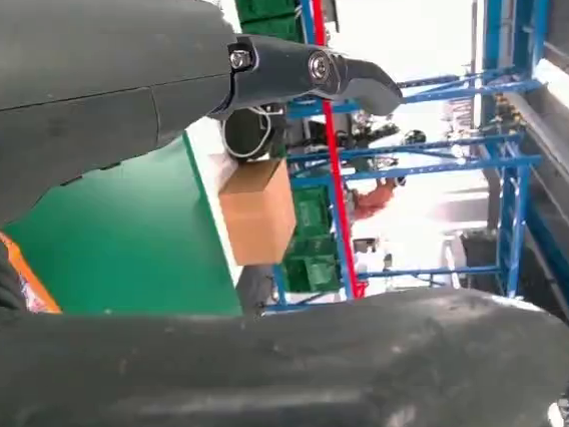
Query: Give me the range from the camera to the spot at [221, 310]. [inches] No need to be exact. Write numbers in words.
Result: thirty-nine inches
Query: depth from camera for the spot at [69, 305]
[inches] No need to be exact. Write numbers in words.
Result: twenty-one inches
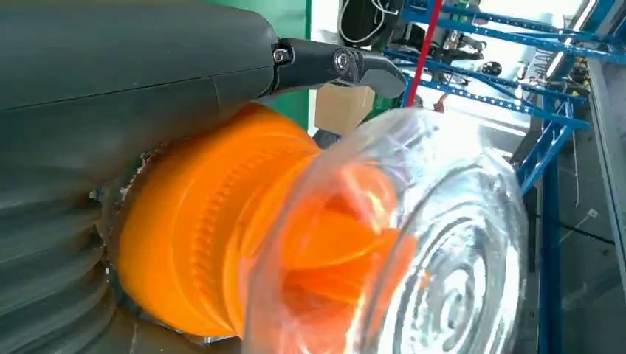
Query: Give me the range from the camera to the spot at [291, 110]. [inches] No need to be exact. Write numbers in words.
Result: thirty-three inches
Query: depth from camera for the spot at [297, 97]
[inches] No need to be exact. Write numbers in words.
Result: thirty-four inches
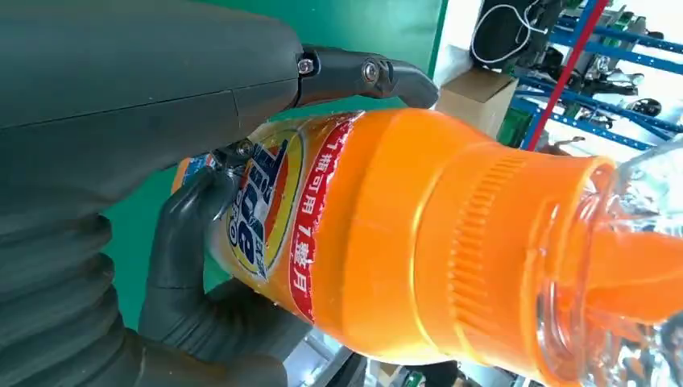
Query: Give me the range from the camera to the spot at [382, 47]. [inches] No need to be exact. Write numbers in words.
Result: twenty-three inches
